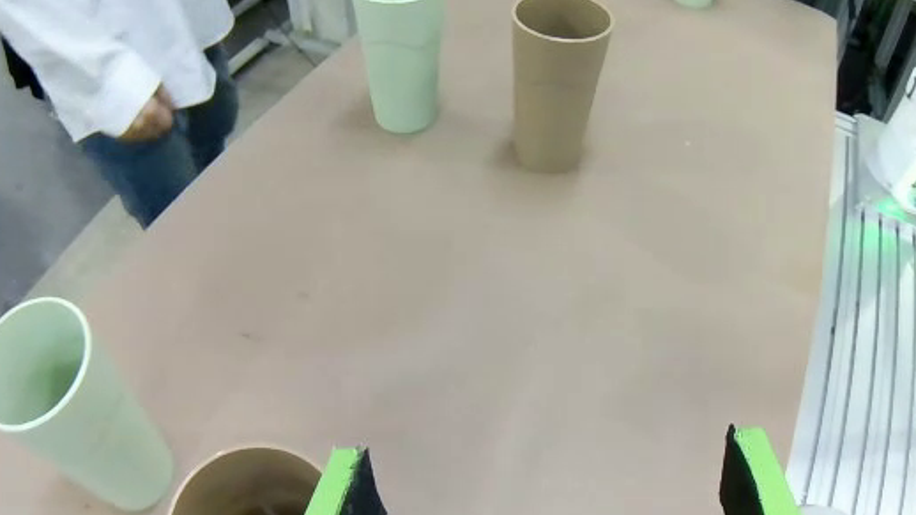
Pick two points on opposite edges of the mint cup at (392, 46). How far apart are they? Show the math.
Real size ~ 7.4 cm
Edges: (361, 46), (439, 46)
Size in the image = 439 - 361 = 78 px
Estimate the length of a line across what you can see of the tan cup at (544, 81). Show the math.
Real size ~ 7.2 cm
Edges: (515, 81), (596, 81)
Size in the image = 596 - 515 = 81 px
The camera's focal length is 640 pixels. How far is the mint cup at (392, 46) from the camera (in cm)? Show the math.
Distance from the camera = focal length * real size / size in the image = 640 * 7.4 / 78 = 60.7 cm
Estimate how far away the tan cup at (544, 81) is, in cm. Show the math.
Distance from the camera = focal length * real size / size in the image = 640 * 7.2 / 81 = 56.9 cm
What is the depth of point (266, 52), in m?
2.356
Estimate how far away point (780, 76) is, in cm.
77.7
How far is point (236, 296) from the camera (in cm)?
51.8
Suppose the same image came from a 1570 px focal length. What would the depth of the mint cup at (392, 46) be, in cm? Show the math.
Distance from the camera = focal length * real size / size in the image = 1570 * 7.4 / 78 = 148.9 cm
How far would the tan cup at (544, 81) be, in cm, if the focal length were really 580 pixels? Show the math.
Distance from the camera = focal length * real size / size in the image = 580 * 7.2 / 81 = 51.6 cm
